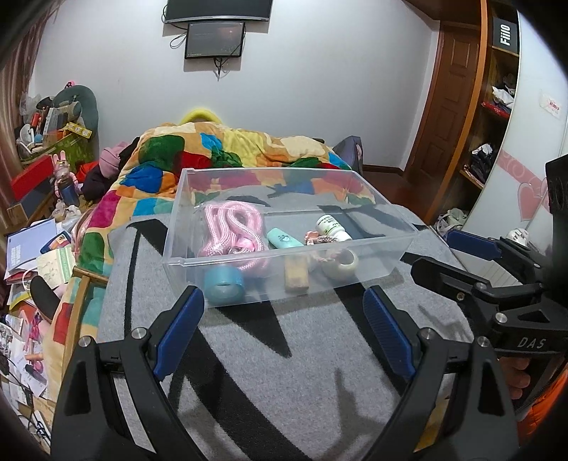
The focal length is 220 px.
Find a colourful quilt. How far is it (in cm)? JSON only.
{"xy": [145, 186], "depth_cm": 52.7}
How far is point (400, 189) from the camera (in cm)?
205.7
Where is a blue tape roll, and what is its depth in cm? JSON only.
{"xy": [223, 284], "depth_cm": 16.7}
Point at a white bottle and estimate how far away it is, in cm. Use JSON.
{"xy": [328, 226], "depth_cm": 27.0}
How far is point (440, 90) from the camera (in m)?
1.436
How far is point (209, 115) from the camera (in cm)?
139.8
